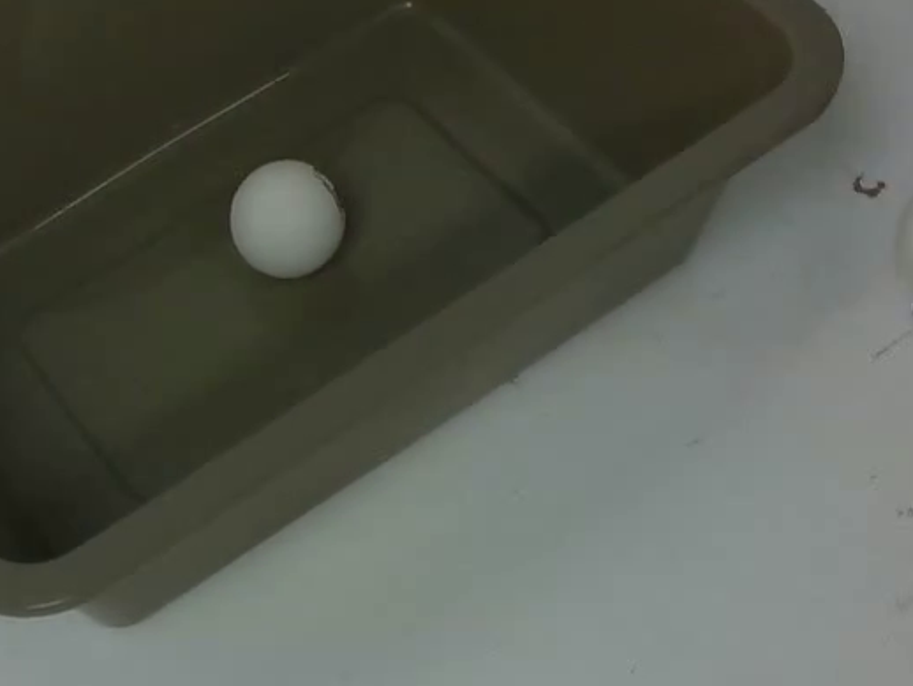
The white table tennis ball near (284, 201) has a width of 38 millimeters.
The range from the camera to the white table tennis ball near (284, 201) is 533 millimeters.
